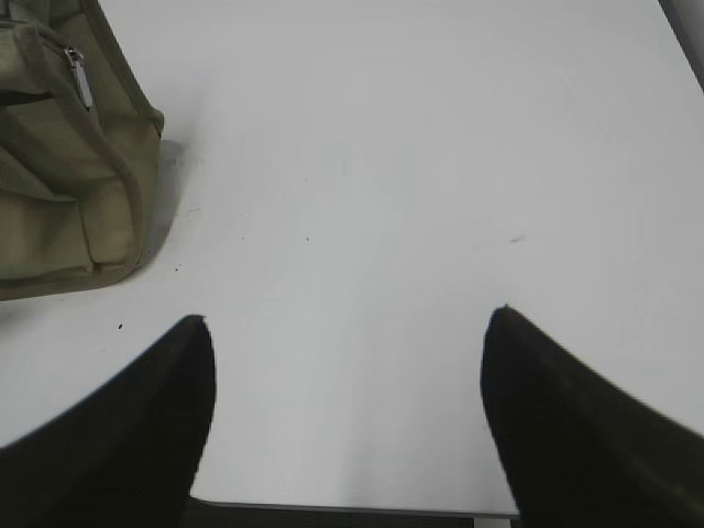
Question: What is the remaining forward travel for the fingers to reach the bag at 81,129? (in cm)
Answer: 22.8

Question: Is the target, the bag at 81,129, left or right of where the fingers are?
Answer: left

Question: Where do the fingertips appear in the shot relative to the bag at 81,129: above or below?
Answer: below

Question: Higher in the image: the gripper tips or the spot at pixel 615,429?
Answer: the gripper tips

